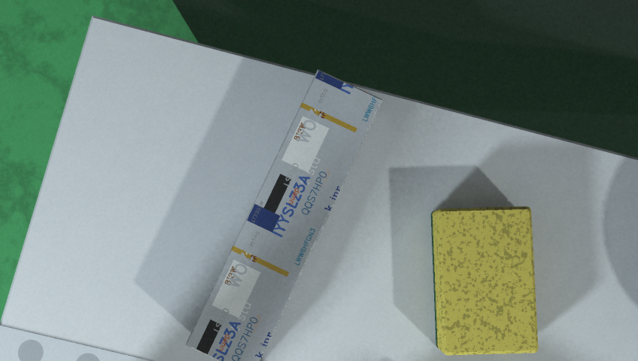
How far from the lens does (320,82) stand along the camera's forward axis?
471 millimetres

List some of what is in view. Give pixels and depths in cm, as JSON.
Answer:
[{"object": "sponge", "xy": [484, 280], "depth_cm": 46.8}]

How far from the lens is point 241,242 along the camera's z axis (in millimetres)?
463

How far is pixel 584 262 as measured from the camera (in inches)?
19.69

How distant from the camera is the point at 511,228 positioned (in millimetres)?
471

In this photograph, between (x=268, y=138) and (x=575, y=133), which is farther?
(x=575, y=133)

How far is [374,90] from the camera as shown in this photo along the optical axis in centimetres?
51.1

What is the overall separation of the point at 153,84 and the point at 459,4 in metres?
0.230

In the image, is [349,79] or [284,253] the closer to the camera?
[284,253]

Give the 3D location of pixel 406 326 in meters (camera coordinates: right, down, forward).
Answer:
(0.059, 0.098, 0.497)

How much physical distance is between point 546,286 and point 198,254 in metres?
0.237

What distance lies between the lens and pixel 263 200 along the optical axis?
0.465 metres

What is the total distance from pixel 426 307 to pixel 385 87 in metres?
0.418

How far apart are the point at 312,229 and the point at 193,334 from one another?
98mm

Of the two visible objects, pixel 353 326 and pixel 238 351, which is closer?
pixel 238 351

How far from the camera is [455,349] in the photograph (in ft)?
1.524

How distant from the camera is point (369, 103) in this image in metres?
0.470

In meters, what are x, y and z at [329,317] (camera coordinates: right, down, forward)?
(0.007, 0.092, 0.498)
